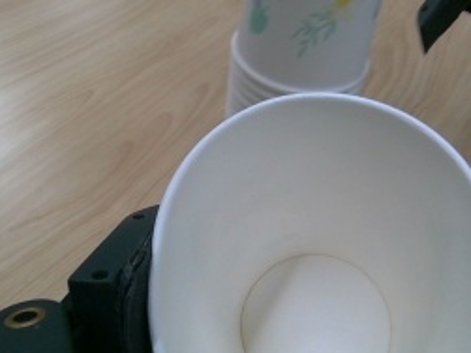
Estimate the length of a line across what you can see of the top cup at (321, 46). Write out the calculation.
Actual size ~ 6.5 cm
Endpoints: (235, 46), (370, 46)
Size in pixels = 370 - 235 = 135 px
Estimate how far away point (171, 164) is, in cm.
29.0
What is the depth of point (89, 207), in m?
0.259
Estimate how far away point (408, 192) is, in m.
0.095
